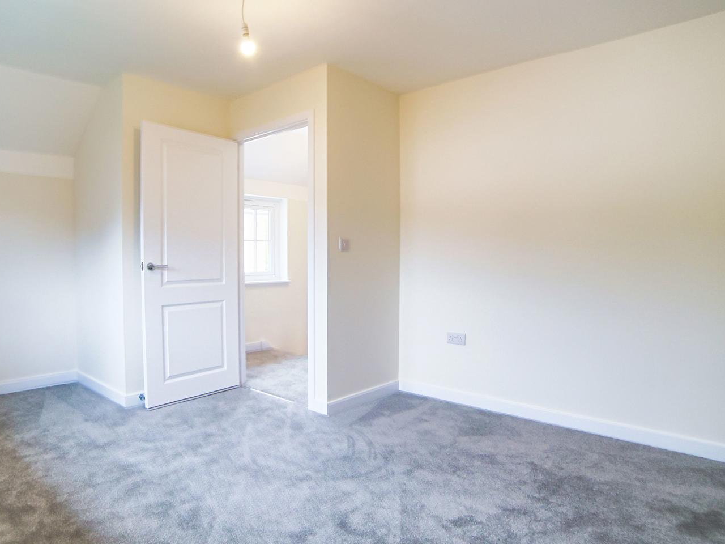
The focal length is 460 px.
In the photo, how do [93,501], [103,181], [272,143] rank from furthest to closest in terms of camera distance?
1. [272,143]
2. [103,181]
3. [93,501]

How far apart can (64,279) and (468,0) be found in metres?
3.64

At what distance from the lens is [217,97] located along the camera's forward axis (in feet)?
11.9

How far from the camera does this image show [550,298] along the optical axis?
3143 millimetres

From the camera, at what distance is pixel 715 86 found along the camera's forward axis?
2658 millimetres

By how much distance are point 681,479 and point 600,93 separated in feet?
7.06

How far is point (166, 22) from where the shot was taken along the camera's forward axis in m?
2.39

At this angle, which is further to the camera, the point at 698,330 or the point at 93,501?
the point at 698,330

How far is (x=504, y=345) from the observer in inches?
130

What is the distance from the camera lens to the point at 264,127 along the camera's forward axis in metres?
3.42

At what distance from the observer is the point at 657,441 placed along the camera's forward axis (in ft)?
9.22

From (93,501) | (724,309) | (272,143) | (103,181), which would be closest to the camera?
(93,501)

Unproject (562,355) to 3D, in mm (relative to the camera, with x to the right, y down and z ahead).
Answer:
(1255, 533, 3105)

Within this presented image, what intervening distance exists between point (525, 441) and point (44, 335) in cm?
372

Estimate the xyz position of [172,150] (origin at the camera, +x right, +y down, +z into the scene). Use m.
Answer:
(-1.39, -0.89, 3.19)

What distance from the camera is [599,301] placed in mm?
2993

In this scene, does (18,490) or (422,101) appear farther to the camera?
(422,101)

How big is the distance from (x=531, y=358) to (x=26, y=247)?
394 centimetres

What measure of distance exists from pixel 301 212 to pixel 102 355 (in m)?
2.99

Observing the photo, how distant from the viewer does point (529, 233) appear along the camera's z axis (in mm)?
3201

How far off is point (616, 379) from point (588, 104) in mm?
1674

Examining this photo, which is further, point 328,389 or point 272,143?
point 272,143

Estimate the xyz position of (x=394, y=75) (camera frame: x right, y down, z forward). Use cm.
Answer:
(21, -140, 330)
